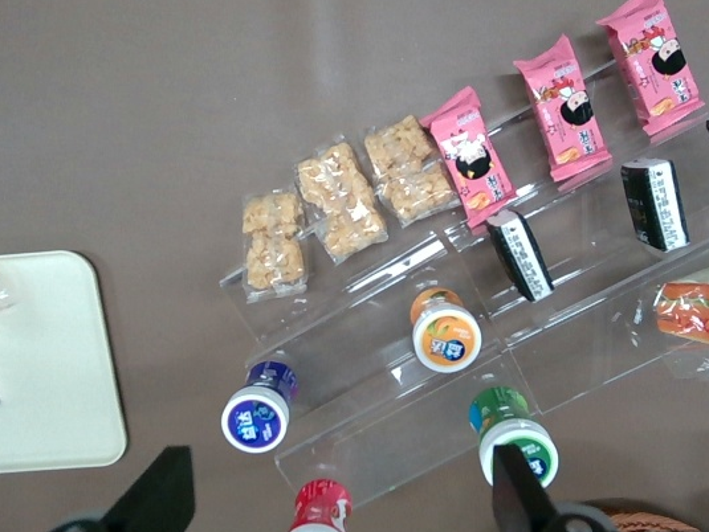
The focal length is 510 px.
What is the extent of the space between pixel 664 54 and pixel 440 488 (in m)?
0.53

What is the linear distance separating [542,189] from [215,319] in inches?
15.64

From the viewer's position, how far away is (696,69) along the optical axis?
51.6cm

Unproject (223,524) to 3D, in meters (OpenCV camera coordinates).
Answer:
(-0.166, 0.329, 0.647)

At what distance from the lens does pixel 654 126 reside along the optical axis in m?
0.48

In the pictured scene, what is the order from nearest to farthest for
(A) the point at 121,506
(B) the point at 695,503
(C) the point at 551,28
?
(A) the point at 121,506 → (C) the point at 551,28 → (B) the point at 695,503

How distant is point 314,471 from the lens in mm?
466

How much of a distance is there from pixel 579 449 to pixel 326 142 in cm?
47.1

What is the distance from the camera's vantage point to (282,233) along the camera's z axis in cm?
53.6

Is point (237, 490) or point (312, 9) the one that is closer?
point (312, 9)

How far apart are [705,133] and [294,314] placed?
0.49m

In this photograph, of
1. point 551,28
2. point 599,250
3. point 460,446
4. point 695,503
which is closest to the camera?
point 460,446

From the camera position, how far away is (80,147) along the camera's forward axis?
1.885 ft

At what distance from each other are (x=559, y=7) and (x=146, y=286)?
542 millimetres

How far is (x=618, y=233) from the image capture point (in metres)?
0.55

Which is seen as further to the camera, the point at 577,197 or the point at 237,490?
the point at 237,490

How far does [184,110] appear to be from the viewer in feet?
1.84

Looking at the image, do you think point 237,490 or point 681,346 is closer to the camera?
point 681,346

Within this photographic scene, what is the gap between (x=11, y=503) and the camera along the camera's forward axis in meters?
0.66

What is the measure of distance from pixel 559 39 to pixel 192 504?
0.50 metres

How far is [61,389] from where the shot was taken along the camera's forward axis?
24.58 inches

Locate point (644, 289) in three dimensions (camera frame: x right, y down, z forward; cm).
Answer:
(24.6, 2.0, 41.8)

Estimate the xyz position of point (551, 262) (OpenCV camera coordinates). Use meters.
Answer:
(0.222, -0.004, 0.562)
